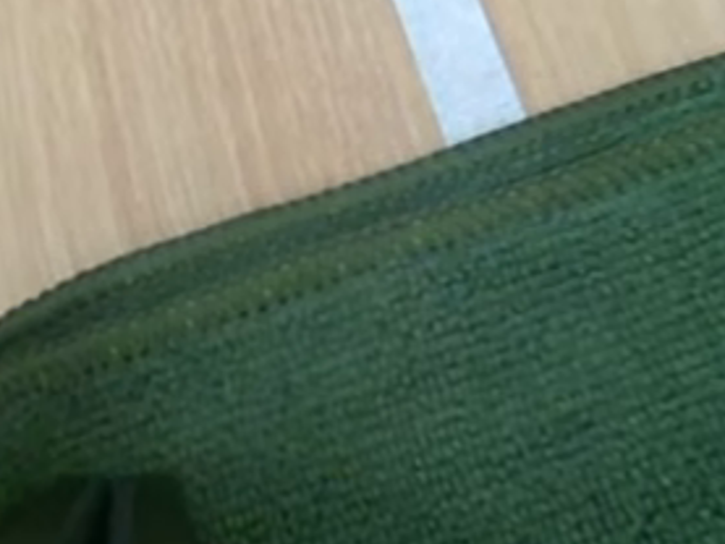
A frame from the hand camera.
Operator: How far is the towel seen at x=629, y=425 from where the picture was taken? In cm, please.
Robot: I'd say 13.9 centimetres.
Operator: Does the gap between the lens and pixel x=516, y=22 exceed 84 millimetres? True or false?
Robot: True
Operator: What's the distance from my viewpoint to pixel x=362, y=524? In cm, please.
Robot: I'd say 13.2 centimetres.
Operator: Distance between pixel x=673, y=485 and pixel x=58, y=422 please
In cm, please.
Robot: 8.0 centimetres
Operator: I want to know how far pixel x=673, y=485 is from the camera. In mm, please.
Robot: I'd say 137 millimetres.
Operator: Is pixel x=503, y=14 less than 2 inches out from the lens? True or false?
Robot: False
